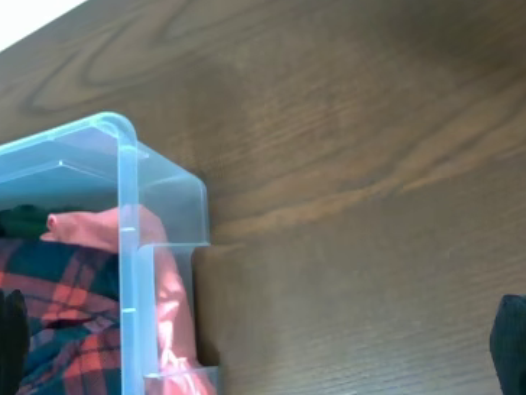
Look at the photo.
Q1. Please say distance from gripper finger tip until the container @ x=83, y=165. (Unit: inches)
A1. 13.9 inches.

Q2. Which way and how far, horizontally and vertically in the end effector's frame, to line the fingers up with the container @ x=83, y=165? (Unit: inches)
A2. Left by 6.2 inches and down by 4.1 inches.

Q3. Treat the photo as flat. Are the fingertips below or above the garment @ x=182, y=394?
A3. Above.

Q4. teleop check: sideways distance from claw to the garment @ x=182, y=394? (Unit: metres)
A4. Left by 0.061 metres.

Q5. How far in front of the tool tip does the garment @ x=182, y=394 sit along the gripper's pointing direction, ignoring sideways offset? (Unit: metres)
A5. 0.179 metres.

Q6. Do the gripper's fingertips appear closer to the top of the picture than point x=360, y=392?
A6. Yes.

